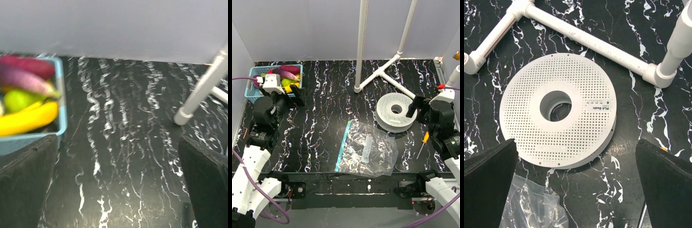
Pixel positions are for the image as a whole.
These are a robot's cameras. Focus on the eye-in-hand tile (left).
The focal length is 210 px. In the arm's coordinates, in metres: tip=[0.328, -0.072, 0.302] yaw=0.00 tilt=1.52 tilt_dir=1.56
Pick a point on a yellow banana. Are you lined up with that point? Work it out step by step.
Yellow banana: at (13, 122)
Spot straight below the gripper: (82, 218)
Error right in the image ≈ -0.140 m
Error up in the image ≈ 0.125 m
Image right, in the arm's axes = (cos(yaw), sin(yaw)) = (cos(0.00), sin(0.00)) = (1.000, 0.000)
Image up, in the arm's axes = (-sin(yaw), cos(yaw)) = (0.000, 1.000)
Move = error right × image right + error up × image up = -0.140 × (1.000, 0.000) + 0.125 × (0.000, 1.000) = (-0.140, 0.125) m
Target = tip + move = (0.328, -0.072) + (-0.140, 0.125) = (0.188, 0.053) m
Length of the move = √((-0.140)² + 0.125²) = 0.188 m
Lined up (within 0.02 m)? 0.188 ≥ 0.02, so no
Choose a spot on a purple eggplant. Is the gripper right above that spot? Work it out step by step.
Purple eggplant: at (10, 76)
Spot straight below the gripper: (82, 218)
Error right in the image ≈ -0.172 m
Error up in the image ≈ 0.222 m
Image right, in the arm's axes = (cos(yaw), sin(yaw)) = (cos(0.00), sin(0.00)) = (1.000, 0.000)
Image up, in the arm's axes = (-sin(yaw), cos(yaw)) = (0.000, 1.000)
Move = error right × image right + error up × image up = -0.172 × (1.000, 0.000) + 0.222 × (0.000, 1.000) = (-0.172, 0.222) m
Target = tip + move = (0.328, -0.072) + (-0.172, 0.222) = (0.156, 0.150) m
Length of the move = √((-0.172)² + 0.222²) = 0.281 m
Lined up (within 0.02 m)? 0.281 ≥ 0.02, so no
